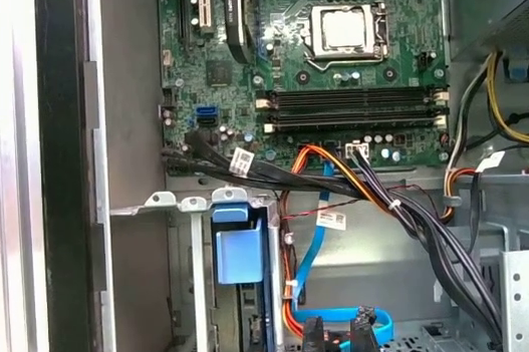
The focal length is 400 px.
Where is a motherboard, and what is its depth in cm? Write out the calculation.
Pixel: (301, 38)
Opposite edges: (162, 50), (443, 50)
Span in the image = 443 − 162 = 281 px
True span ≈ 24.2 cm
Distance from the camera = focal length × true span ÷ span in the image = 400 × 24.2 ÷ 281 = 34.4 cm
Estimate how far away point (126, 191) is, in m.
0.26
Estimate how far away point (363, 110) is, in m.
0.34
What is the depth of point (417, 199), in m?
0.35
